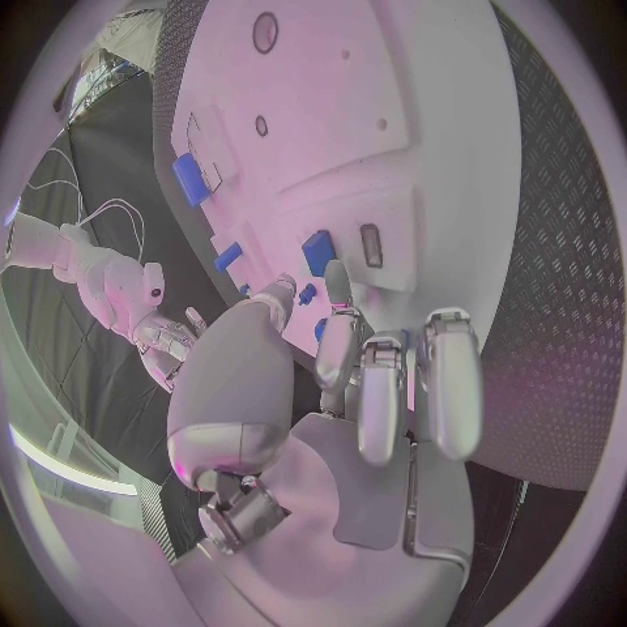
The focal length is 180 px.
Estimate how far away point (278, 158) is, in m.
0.10
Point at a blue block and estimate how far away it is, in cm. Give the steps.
Position in the image: (319, 248)
Edges: (305, 259), (334, 249)
Size in pixels = √((334 - 305)² + (259 - 249)²) = 31 px
Actual size ≈ 2.1 cm
Depth = focal length · actual size / size in pixels = 180 · 2.1 / 31 = 12.2 cm
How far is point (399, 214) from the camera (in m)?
0.08
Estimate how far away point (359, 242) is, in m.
0.10
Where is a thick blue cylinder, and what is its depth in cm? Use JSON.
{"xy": [234, 251], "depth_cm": 20.8}
